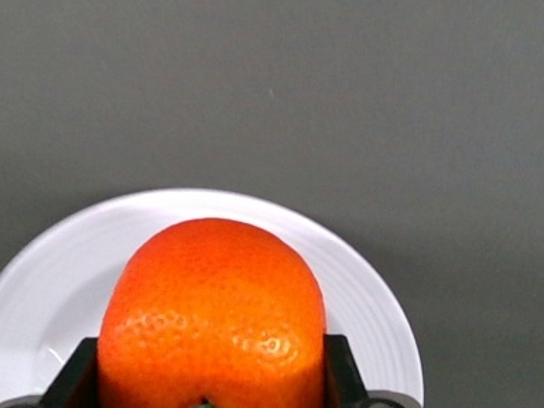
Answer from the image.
How far is the orange located at (209, 348) from the white plate located at (48, 300), in centimetres? Digits only.

15.9

Please compare the white plate located at (48, 300) and the orange located at (209, 348) and say which is nearer to the camera.

orange

Estimate the camera's range to the spot at pixel (444, 339). Use centimetres. Digits only.

30.2

Find the distance between the spot at pixel (226, 404) and the camera. Use centimetres. Digits only.

12.9

So how far away from us is the spot at pixel (182, 79) in this picture, in centimetres? Digits only.

25.9

Figure out whether the spot at pixel (126, 364) or the spot at pixel (502, 141) is nearer the camera.

spot at pixel (126, 364)

distance from the spot at pixel (153, 335) to the spot at pixel (226, 404), in centimetres? Digits only.

2.3

What's the camera depth reading for the spot at pixel (259, 390), in centimetres? Digits only.

13.0

